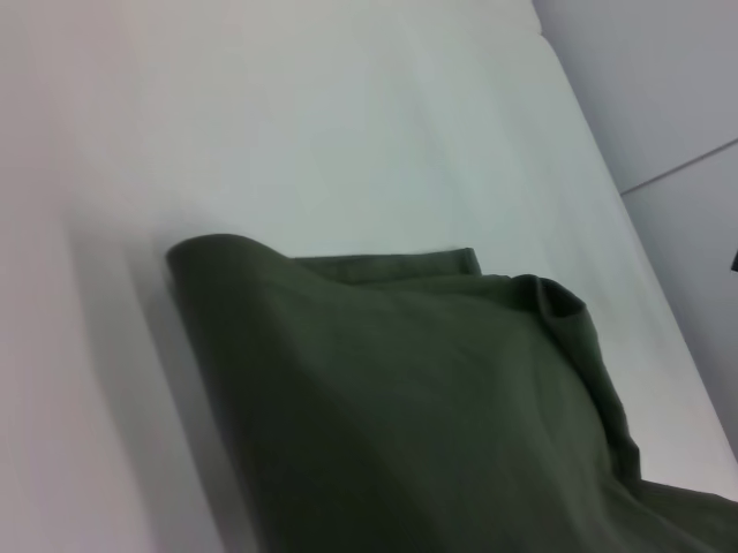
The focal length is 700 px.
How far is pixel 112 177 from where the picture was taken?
0.247 m

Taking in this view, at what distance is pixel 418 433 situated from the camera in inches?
9.10

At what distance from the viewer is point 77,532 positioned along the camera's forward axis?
19.0 cm

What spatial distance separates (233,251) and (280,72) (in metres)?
0.150

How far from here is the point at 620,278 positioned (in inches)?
26.43

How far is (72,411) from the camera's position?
0.202m

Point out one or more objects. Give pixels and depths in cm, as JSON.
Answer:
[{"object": "light grey wall", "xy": [670, 81], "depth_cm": 77.0}]

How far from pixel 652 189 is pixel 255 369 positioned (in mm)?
684

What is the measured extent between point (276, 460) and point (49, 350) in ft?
0.247

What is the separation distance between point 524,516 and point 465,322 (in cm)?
9.5

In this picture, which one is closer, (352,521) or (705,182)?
(352,521)

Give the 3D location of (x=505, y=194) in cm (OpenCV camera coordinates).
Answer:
(10.8, -6.5, 52.7)

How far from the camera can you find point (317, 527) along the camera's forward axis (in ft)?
0.716

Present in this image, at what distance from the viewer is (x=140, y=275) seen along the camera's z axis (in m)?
0.238

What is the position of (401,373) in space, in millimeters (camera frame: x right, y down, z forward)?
(15, 33, 251)

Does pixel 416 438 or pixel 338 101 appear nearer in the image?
pixel 416 438

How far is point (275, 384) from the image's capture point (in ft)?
0.741

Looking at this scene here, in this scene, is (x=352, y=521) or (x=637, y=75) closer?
(x=352, y=521)
